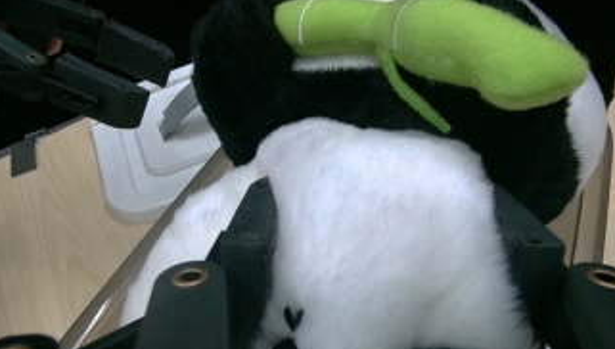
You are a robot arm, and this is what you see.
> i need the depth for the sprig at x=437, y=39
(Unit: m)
About 0.070 m.
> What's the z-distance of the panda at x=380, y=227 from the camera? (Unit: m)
I'd estimate 0.076 m.
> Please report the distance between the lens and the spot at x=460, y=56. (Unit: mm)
Looks like 67 mm.
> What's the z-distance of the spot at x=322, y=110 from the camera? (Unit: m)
Roughly 0.098 m from the viewpoint.
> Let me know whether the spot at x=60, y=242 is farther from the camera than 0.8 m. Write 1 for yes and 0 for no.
0
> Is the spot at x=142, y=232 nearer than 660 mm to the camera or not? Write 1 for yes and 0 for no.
1
